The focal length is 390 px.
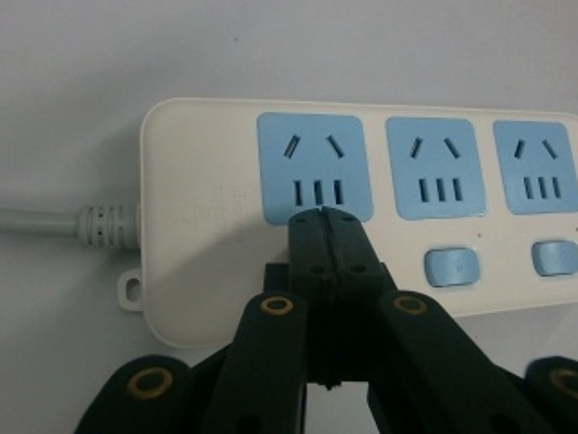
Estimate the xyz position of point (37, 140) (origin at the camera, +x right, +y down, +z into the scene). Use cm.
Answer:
(-8.5, -2.6, 13.0)

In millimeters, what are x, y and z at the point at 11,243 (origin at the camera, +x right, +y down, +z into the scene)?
(-88, 8, 123)

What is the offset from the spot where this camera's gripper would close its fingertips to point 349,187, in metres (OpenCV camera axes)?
(0.010, -0.017, 0.007)

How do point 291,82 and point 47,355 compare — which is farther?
point 291,82

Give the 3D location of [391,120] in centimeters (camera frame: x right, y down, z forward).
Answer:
(3.3, -3.2, 12.9)

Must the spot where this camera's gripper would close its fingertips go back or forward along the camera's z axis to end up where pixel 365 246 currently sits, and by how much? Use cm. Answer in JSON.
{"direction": "back", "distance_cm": 3.0}

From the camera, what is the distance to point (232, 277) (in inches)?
4.27

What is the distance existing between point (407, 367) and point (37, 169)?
0.129m

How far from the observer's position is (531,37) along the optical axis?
193 mm

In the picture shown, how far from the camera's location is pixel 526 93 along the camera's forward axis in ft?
0.610

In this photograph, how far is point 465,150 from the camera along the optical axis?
134 millimetres

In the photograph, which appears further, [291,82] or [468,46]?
[468,46]

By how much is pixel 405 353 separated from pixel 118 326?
0.100 meters

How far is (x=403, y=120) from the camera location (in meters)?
0.130

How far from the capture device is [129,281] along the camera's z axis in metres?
0.125

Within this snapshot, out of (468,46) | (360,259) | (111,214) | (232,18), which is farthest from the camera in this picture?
(468,46)

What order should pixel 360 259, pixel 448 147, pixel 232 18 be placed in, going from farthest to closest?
pixel 232 18, pixel 448 147, pixel 360 259

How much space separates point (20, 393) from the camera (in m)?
0.117

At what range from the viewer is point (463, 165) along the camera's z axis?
0.435 ft

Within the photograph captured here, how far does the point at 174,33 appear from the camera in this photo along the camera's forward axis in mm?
149

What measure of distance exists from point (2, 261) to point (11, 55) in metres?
0.071

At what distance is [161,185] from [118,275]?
0.041 metres

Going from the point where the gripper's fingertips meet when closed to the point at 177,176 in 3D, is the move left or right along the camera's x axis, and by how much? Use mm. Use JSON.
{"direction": "left", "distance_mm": 40}

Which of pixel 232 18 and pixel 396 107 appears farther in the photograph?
pixel 232 18

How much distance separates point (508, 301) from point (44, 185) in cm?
15.8

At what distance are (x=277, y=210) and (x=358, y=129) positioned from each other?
0.125 ft

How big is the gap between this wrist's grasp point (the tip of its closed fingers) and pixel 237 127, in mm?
42
